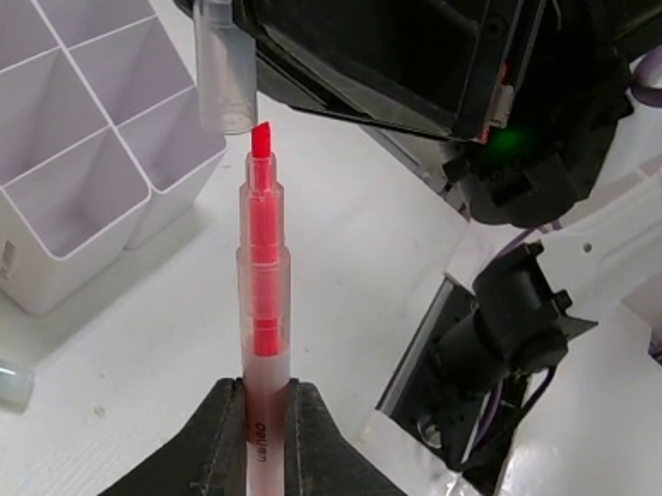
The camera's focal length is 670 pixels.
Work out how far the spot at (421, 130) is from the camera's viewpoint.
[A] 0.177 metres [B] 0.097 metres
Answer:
[A]
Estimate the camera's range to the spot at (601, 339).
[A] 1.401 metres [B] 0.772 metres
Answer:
[B]
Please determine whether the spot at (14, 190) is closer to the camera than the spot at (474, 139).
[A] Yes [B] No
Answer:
[B]
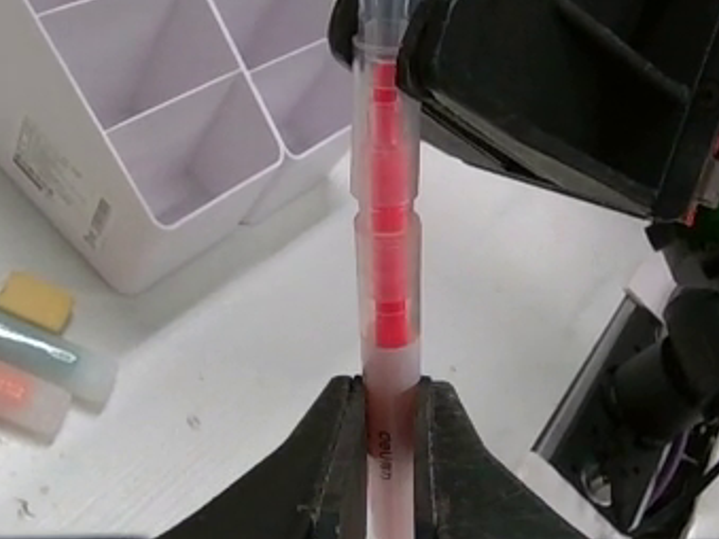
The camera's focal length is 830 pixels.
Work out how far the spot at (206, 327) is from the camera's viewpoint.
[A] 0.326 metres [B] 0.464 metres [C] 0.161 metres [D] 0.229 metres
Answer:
[B]
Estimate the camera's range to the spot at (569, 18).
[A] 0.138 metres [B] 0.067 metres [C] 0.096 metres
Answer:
[A]
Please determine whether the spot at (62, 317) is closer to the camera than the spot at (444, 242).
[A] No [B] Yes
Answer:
[B]
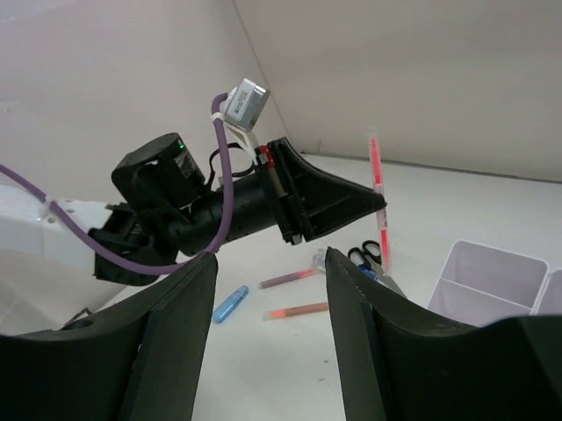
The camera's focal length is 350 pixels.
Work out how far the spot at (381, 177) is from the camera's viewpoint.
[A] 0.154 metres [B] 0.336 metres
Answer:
[B]
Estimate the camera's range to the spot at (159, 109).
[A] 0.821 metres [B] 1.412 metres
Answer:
[A]
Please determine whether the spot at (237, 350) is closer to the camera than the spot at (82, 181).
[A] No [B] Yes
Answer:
[B]
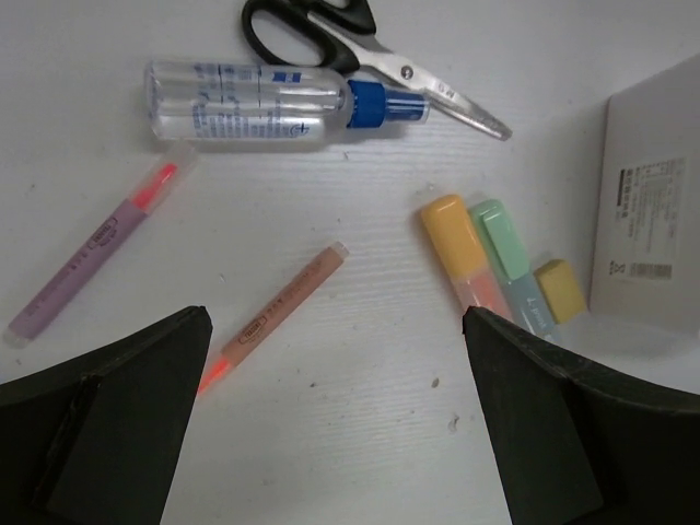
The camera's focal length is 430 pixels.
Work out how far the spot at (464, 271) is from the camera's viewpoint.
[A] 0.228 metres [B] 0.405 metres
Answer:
[A]
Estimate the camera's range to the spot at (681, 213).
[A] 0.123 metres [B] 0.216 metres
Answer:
[B]
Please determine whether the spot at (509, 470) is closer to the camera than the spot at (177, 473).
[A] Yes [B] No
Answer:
[A]
